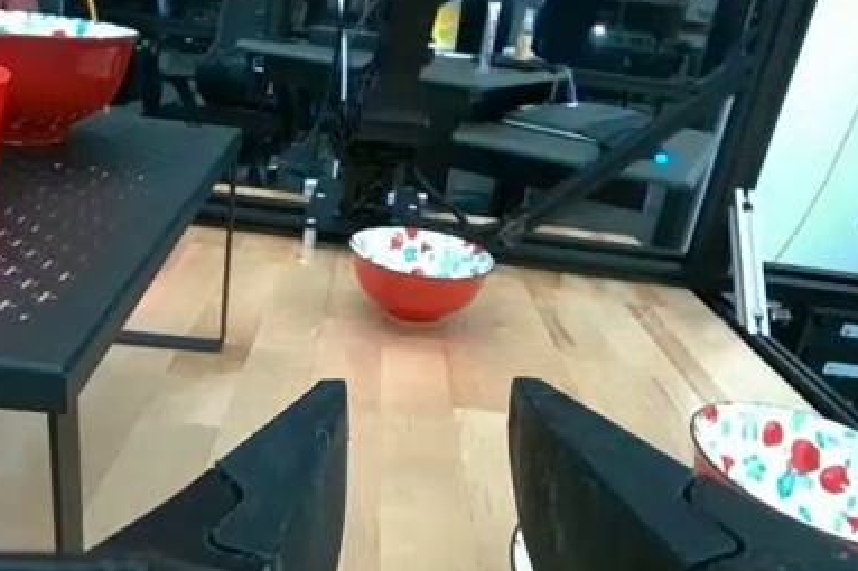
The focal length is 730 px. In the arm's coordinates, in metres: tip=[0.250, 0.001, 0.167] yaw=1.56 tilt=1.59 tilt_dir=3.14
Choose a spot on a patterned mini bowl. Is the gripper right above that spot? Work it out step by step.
Patterned mini bowl: pixel (816, 469)
Spot straight below the gripper: below the picture
Error right in the picture ~ 0.240 m
Error up in the picture ~ 0.214 m
Picture right, in the arm's axes = (cos(yaw), sin(yaw)) = (cos(1.56), sin(1.56)) = (0.011, 1.000)
Picture up, in the arm's axes = (-sin(yaw), cos(yaw)) = (-1.000, 0.011)
Move = error right * picture right + error up * picture up = 0.240 * (0.011, 1.000) + 0.214 * (-1.000, 0.011) = (-0.211, 0.242) m
New position = tip + move = (0.250, 0.001) + (-0.211, 0.242) = (0.039, 0.243) m
Distance to move = sqrt((-0.211)**2 + 0.242**2) = 0.321 m
Lined up (within 0.02 m)? 0.321 >= 0.02, so no
